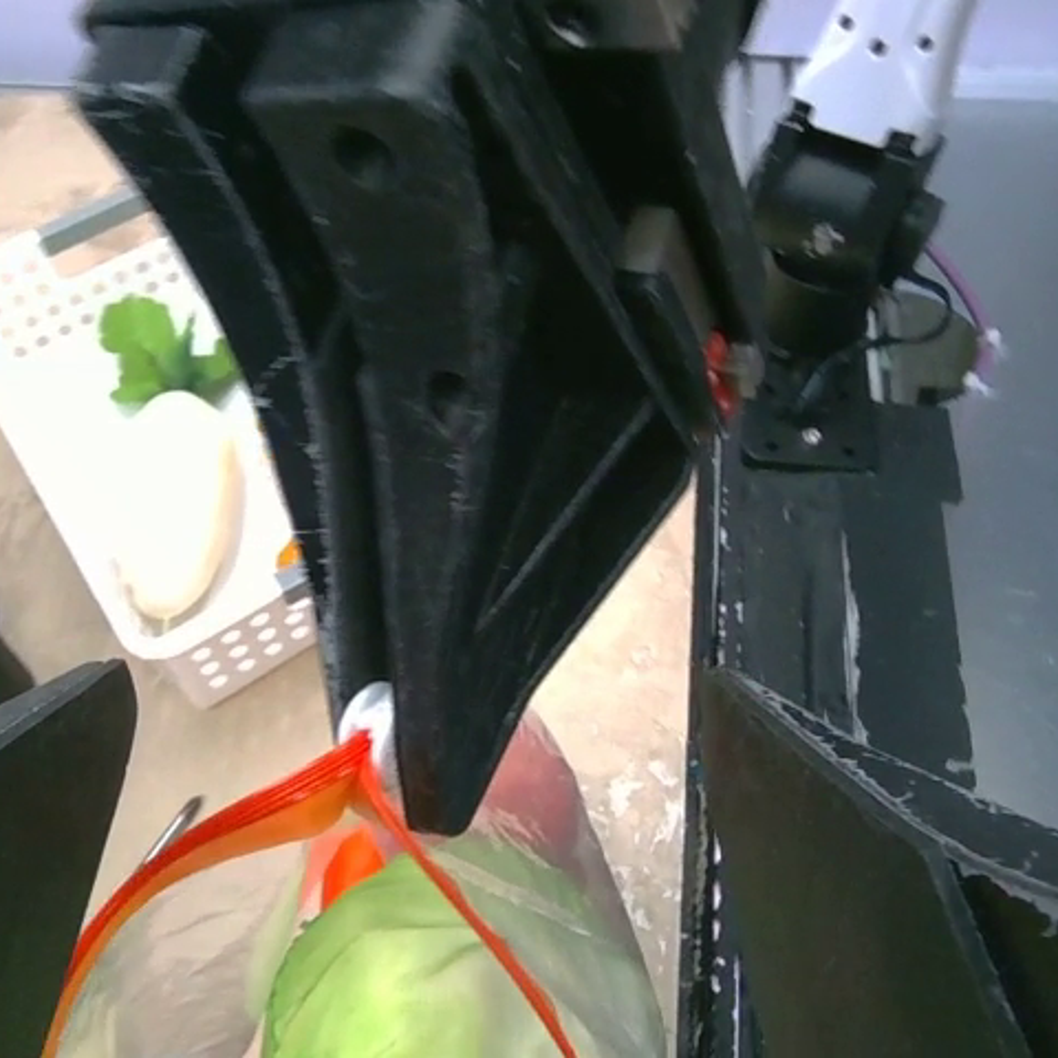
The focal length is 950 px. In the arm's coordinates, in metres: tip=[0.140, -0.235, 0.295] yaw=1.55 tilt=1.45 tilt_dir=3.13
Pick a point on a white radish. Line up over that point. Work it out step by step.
White radish: pixel (184, 486)
Going straight down, the gripper lands at: (412, 690)
Error right in the image ≈ -0.151 m
Error up in the image ≈ 0.224 m
Image right, in the arm's axes = (cos(yaw), sin(yaw)) = (cos(1.55), sin(1.55)) = (0.021, 1.000)
Image up, in the arm's axes = (-sin(yaw), cos(yaw)) = (-1.000, 0.021)
Move = error right · image right + error up · image up = -0.151 · (0.021, 1.000) + 0.224 · (-1.000, 0.021) = (-0.227, -0.146) m
Target = tip + move = (0.140, -0.235) + (-0.227, -0.146) = (-0.087, -0.381) m
Distance to move = √((-0.227)² + (-0.146)²) = 0.270 m
Lined up to begin with (within 0.02 m)? 0.270 ≥ 0.02, so no
